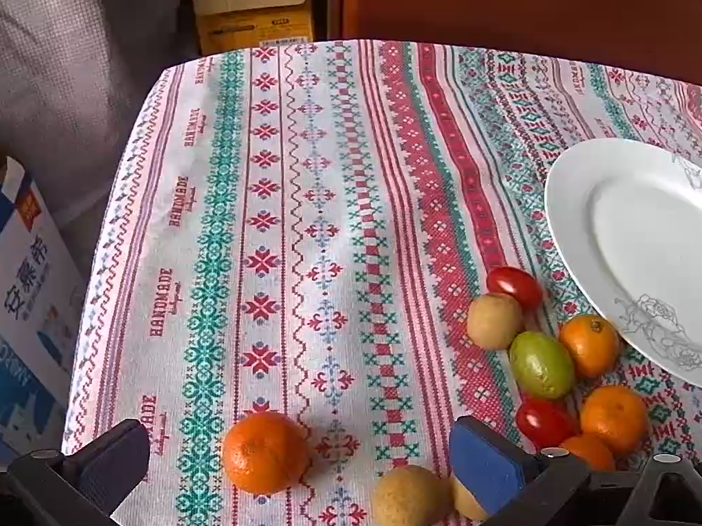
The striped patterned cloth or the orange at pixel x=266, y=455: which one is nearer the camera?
The orange
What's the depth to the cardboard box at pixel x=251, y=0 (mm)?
469mm
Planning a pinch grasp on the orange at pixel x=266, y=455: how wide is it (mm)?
32mm
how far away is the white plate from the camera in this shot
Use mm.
264mm
